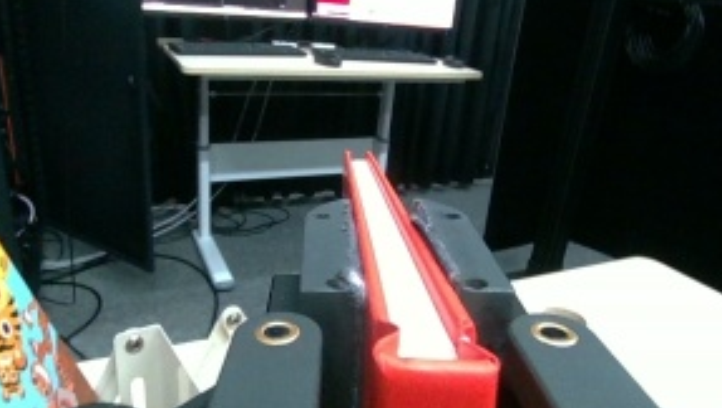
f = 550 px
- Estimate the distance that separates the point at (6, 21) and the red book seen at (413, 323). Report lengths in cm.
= 201.9
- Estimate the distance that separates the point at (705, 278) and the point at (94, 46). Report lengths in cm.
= 183.4
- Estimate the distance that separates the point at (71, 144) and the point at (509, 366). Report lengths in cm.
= 183.4
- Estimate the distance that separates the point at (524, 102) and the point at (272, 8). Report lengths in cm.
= 91.2
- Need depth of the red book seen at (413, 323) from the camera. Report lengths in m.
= 0.067
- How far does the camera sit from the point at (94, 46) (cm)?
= 147.6
